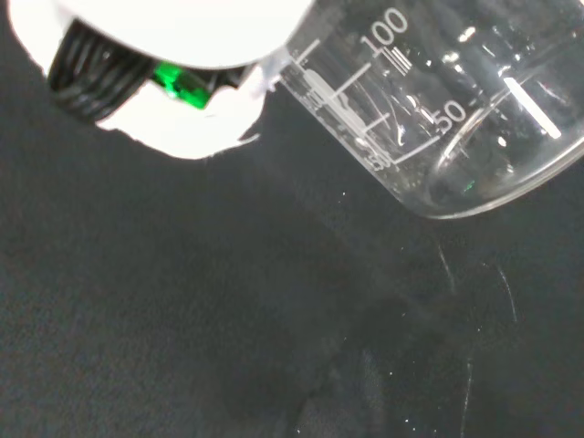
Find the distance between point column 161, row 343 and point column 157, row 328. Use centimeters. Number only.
0.7

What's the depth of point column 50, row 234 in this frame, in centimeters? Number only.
24.1

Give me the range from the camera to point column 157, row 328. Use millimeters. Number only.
252

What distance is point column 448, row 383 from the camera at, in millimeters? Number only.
287

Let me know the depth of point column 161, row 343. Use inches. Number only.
9.9

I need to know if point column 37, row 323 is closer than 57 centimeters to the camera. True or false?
true

